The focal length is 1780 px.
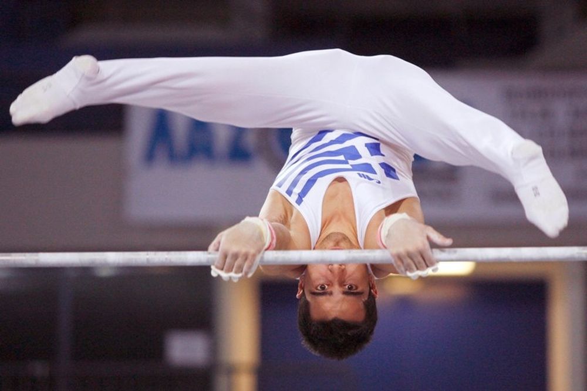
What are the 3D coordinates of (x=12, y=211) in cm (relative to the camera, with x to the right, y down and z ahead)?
(-205, 12, 1296)

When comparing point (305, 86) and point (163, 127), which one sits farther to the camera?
point (163, 127)

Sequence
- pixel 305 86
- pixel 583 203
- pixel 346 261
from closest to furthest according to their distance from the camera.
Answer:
pixel 346 261 → pixel 305 86 → pixel 583 203

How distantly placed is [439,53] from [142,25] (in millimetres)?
2612

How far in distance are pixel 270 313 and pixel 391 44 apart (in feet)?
9.08

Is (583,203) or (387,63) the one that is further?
(583,203)

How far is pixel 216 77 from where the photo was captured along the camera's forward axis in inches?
230

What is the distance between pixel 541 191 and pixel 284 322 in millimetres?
9802

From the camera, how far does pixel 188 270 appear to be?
45.1 feet

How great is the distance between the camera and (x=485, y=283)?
14.8 meters

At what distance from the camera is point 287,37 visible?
1634 centimetres

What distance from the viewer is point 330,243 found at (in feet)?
19.0

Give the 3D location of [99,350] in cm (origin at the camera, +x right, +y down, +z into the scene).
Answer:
(-151, 121, 1387)

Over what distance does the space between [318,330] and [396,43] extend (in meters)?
10.4

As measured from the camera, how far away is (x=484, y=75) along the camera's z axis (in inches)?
478

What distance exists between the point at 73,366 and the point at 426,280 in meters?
3.34

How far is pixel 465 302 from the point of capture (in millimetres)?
14750

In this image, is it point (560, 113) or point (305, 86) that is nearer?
point (305, 86)

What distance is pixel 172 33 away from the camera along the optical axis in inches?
566

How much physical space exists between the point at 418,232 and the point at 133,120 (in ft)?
24.4

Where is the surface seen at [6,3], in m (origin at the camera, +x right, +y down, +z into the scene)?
(-2.26, -1.51, 14.02)

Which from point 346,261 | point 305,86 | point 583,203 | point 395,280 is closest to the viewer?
point 346,261

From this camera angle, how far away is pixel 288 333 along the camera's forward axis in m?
14.7
